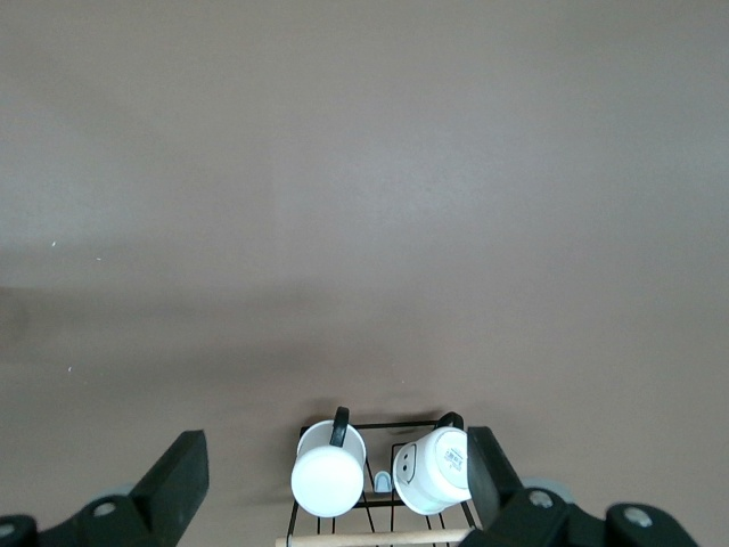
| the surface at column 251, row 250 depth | 61.4 centimeters |
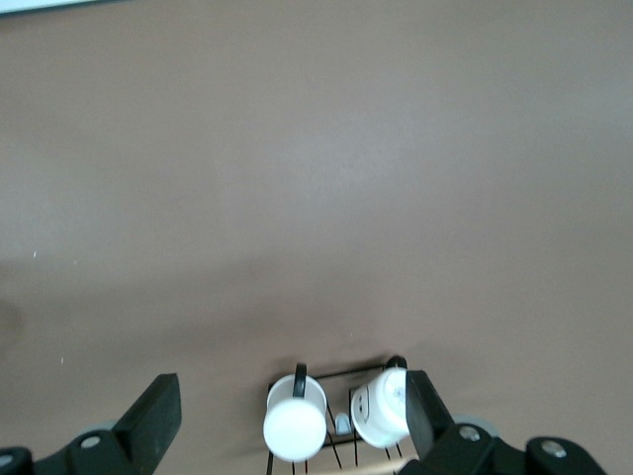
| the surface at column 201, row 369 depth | 63.4 centimeters |
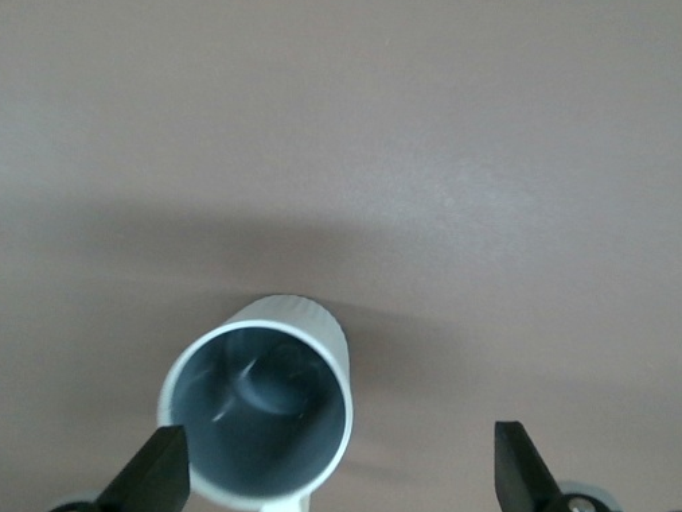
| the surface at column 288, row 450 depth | 25.2 centimeters |
